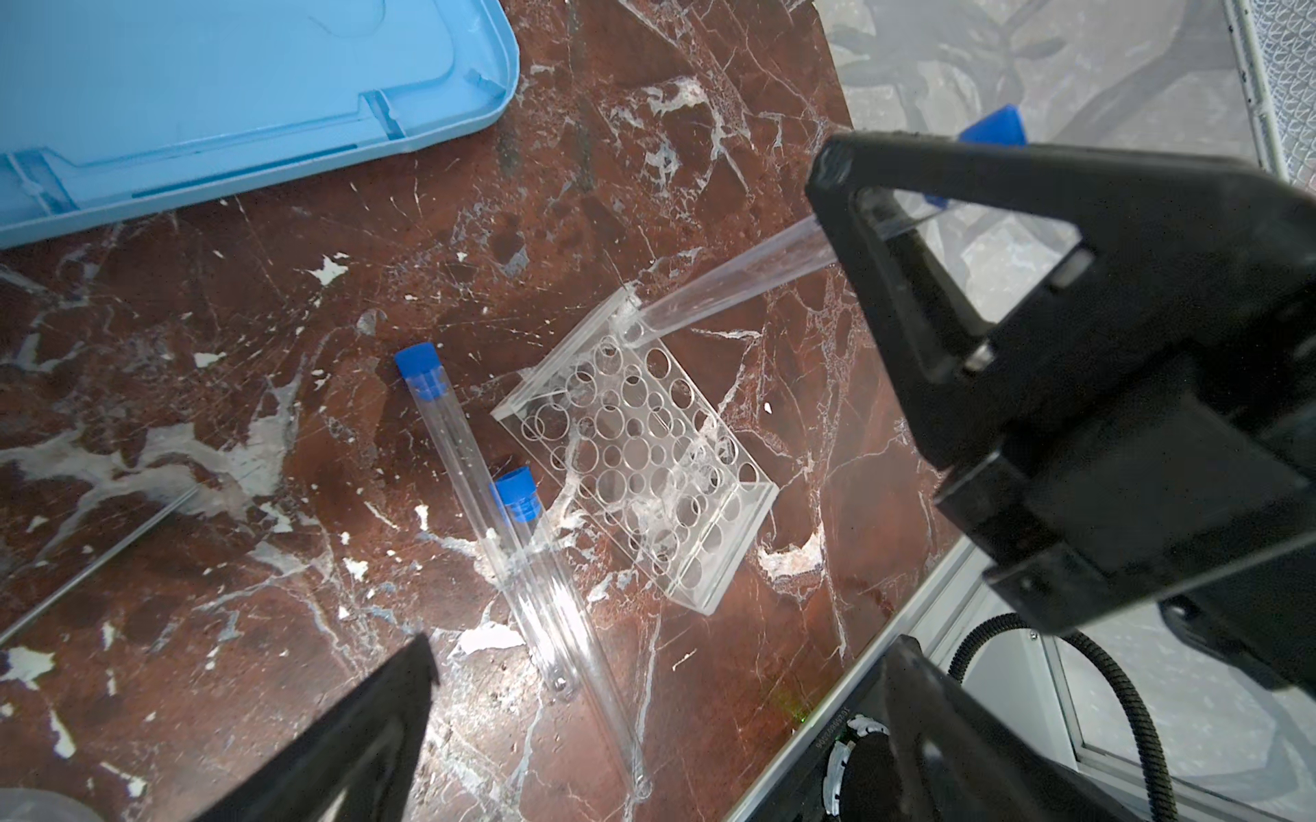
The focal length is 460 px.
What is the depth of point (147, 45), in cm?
15.9
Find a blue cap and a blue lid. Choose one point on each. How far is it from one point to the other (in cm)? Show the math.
Blue cap: at (518, 494), depth ≈ 20.3 cm
Blue lid: at (166, 104), depth ≈ 16.0 cm
Gap across the image ≈ 17.4 cm
Depth gap = 20.3 - 16.0 = 4.3 cm
Straight-line distance = sqrt(gap across the image^2 + depth gap^2) = sqrt(17.4^2 + 4.3^2) = 17.9 cm
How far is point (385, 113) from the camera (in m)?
0.196
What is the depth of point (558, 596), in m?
0.218
